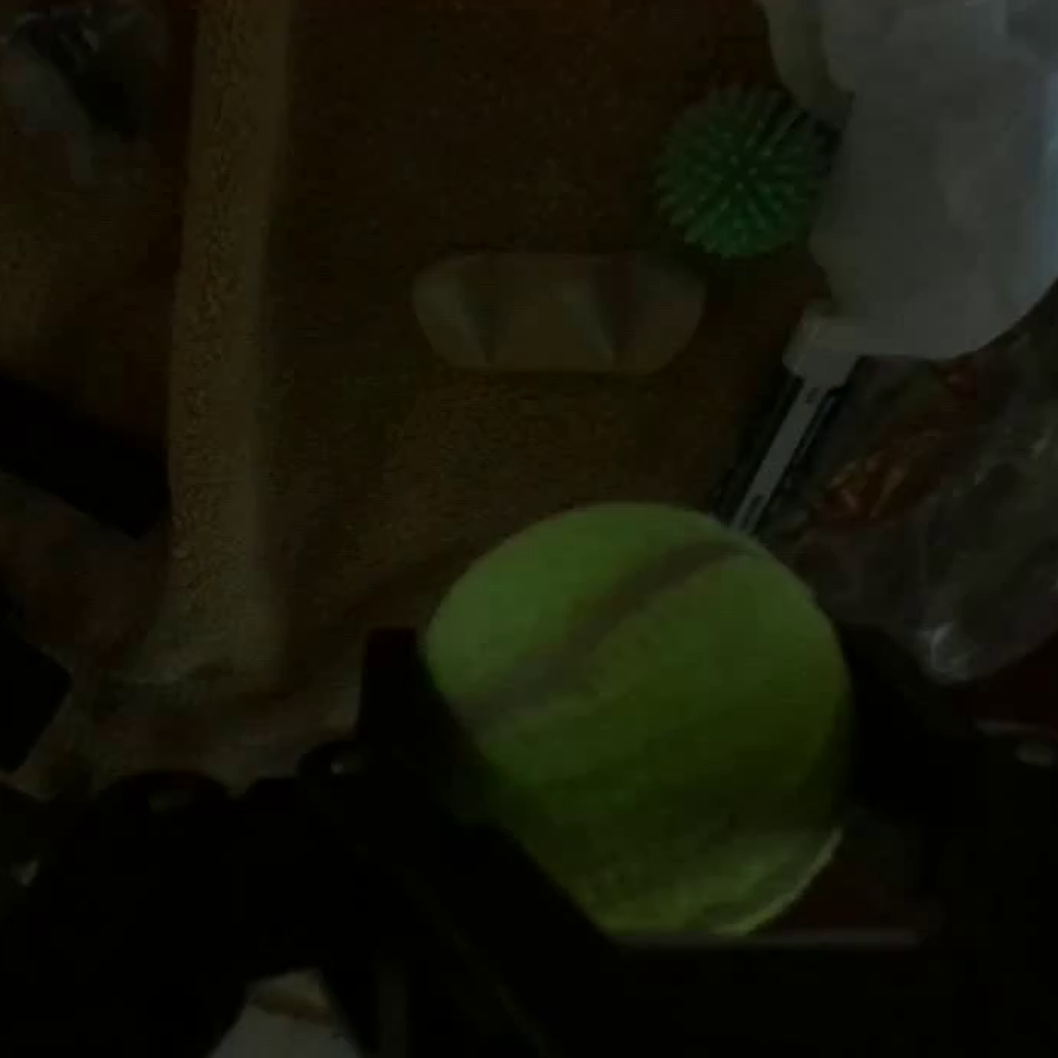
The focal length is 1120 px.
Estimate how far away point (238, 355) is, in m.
0.308
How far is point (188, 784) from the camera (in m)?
0.116
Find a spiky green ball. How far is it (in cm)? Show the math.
Location: (746, 173)
Opposite edges: (662, 149), (822, 197)
Span in the image = √((822 − 662)² + (197 − 149)²) = 167 px
True span ≈ 4.0 cm
Depth = focal length × true span / span in the image = 1120 × 4.0 / 167 = 26.8 cm
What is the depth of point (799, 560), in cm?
31.0
